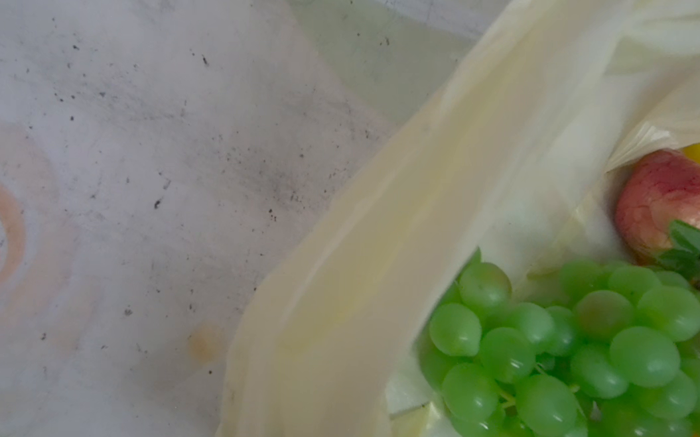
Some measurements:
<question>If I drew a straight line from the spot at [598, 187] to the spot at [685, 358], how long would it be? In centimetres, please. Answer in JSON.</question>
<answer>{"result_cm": 9.5}</answer>
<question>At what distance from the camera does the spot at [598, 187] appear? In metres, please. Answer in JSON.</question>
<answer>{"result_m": 0.255}</answer>
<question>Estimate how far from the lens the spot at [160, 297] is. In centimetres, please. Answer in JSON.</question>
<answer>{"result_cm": 14.6}</answer>
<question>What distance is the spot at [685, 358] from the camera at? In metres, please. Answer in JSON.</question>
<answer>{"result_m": 0.187}</answer>
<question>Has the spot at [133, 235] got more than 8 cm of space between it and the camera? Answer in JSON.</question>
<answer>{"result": true}</answer>
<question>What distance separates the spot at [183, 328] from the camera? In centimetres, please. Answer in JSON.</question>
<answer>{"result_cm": 14.8}</answer>
